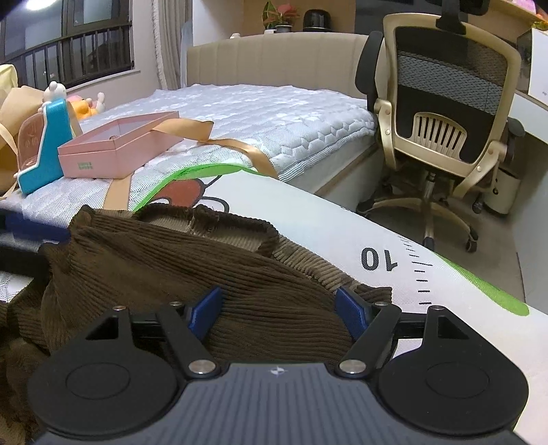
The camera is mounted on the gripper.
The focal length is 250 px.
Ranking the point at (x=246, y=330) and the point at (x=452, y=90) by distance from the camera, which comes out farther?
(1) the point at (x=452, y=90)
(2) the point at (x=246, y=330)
1

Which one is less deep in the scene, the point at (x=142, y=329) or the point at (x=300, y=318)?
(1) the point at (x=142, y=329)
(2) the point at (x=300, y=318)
1

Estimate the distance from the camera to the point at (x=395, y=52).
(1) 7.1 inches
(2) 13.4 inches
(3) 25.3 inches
3

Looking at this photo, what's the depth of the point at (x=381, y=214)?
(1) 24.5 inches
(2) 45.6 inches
2

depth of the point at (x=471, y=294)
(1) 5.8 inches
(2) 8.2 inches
1

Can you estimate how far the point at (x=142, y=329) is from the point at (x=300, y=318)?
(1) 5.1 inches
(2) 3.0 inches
2

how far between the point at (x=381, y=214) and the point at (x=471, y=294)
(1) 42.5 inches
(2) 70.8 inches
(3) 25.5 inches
1

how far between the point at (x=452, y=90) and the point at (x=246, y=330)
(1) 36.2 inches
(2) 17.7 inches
1

